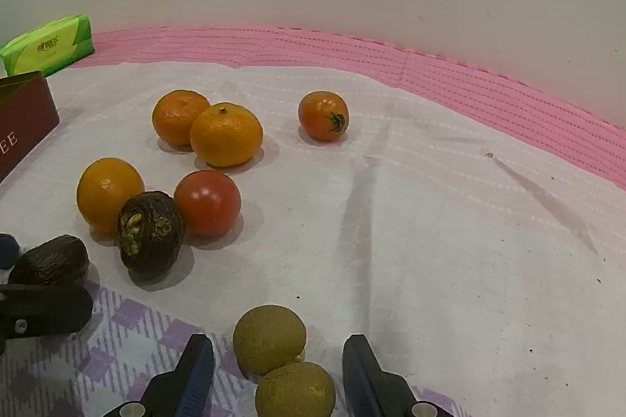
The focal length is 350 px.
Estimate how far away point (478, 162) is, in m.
0.193
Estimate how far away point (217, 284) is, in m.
0.146
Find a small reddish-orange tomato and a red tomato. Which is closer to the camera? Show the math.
Small reddish-orange tomato: at (323, 111), depth ≈ 19.6 cm
Red tomato: at (209, 202), depth ≈ 14.6 cm
Compare the depths: 14.6 < 19.6
Closer to the camera: red tomato
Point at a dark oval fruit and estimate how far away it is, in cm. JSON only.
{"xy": [152, 228], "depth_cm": 13.0}
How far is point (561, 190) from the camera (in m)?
0.188
